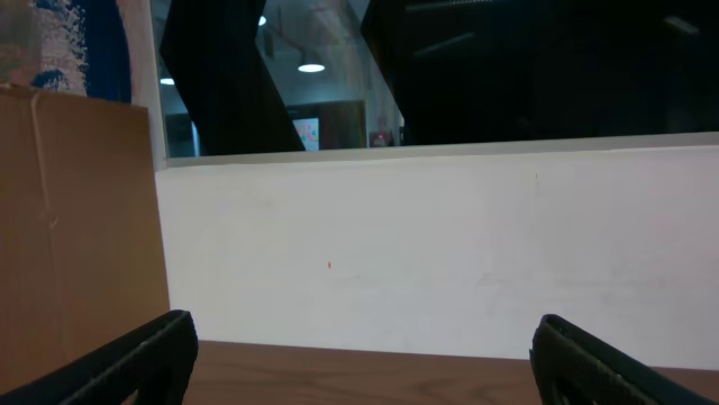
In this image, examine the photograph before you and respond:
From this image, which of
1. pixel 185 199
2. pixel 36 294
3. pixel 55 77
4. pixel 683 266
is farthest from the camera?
pixel 185 199

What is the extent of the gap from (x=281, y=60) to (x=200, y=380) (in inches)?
23.09

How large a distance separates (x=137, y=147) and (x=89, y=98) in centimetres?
11.7

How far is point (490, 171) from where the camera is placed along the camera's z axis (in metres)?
0.600

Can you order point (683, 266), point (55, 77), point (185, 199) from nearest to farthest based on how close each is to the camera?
point (55, 77), point (683, 266), point (185, 199)

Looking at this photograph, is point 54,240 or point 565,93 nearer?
point 54,240

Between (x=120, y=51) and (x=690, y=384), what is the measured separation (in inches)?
42.56

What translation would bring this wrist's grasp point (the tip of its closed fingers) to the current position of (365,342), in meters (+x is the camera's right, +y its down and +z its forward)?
(0.009, 0.231, 0.595)

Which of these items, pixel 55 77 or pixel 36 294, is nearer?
pixel 36 294

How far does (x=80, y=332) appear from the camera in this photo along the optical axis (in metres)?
0.556

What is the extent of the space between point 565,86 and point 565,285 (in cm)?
33.1

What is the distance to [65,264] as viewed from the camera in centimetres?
53.2

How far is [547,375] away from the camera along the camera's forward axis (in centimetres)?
8.8

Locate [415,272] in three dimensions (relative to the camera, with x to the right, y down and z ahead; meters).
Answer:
(0.095, 0.124, 0.650)

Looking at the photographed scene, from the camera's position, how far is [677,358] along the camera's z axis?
591 millimetres

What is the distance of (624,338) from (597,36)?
49.6cm

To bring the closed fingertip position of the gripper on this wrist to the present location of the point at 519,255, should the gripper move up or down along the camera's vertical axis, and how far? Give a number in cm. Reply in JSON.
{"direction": "down", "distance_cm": 5.5}

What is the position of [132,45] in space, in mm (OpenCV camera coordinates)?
(-424, -290, 667)

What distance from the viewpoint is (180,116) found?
2.416 feet

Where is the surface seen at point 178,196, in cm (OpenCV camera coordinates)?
(-36.3, -1.3, 71.9)

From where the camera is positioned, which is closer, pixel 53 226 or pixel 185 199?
pixel 53 226

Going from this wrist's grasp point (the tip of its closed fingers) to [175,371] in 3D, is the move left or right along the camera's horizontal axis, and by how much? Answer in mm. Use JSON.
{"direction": "left", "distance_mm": 45}

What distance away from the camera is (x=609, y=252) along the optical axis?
0.584m

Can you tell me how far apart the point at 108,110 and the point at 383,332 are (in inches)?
24.23

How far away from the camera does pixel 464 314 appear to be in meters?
0.645

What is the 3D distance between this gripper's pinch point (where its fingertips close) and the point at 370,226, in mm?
559

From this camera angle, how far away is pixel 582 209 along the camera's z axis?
1.910ft
